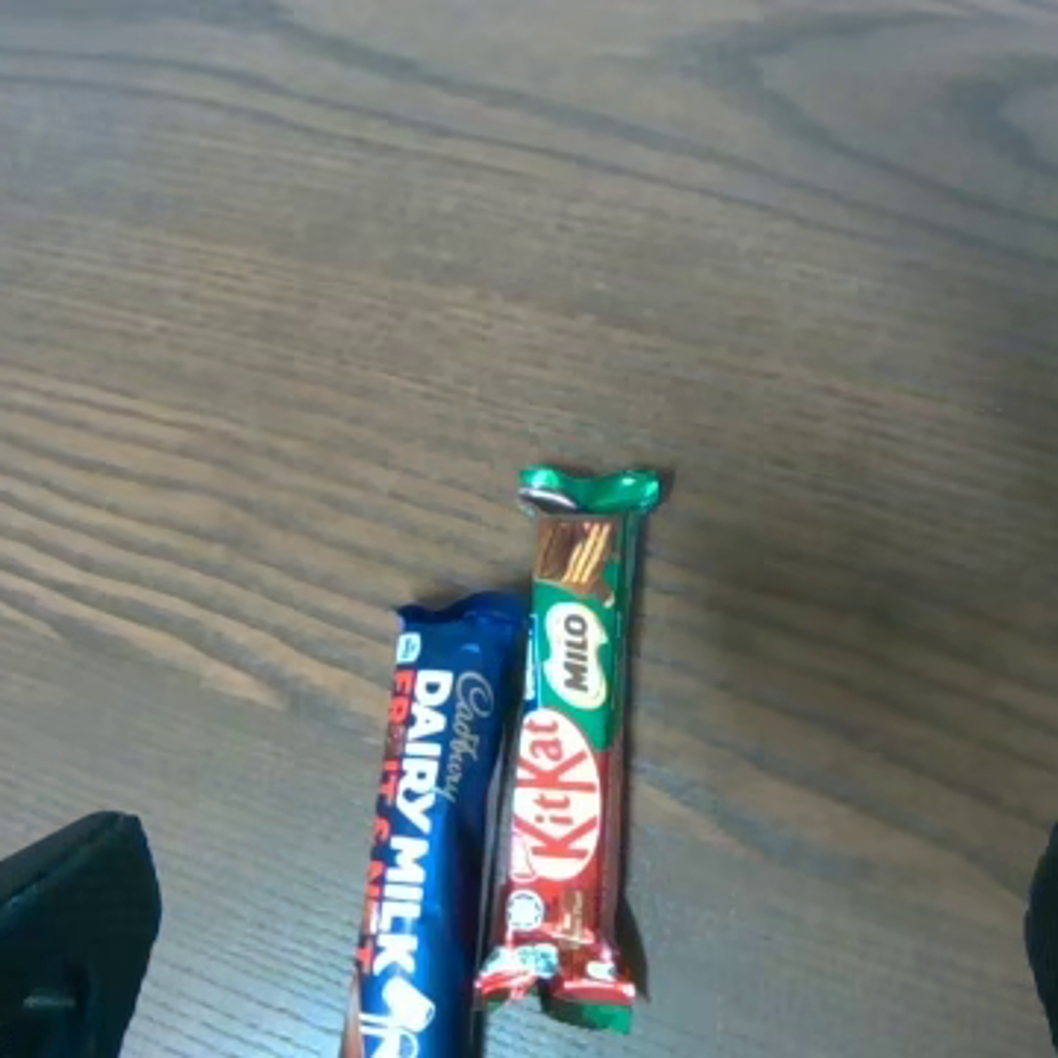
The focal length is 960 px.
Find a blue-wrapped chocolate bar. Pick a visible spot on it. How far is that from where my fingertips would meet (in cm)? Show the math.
Where the fingertips would meet: pixel (573, 869), depth ≈ 9.5 cm
Blue-wrapped chocolate bar: pixel (454, 656), depth ≈ 24.9 cm
Ahead = object depth − fingertip depth = 24.9 − 9.5 = 15.4 cm
Right of the fingertips ≈ -3.3 cm
Down from the fingertips ≈ -0.1 cm
Distance = √(ahead² + right² + down²) = √(15.4² + (-3.3)² + (-0.1)²) = 15.7 cm
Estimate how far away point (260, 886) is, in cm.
25.7
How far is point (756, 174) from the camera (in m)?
0.31
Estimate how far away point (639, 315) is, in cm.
30.1
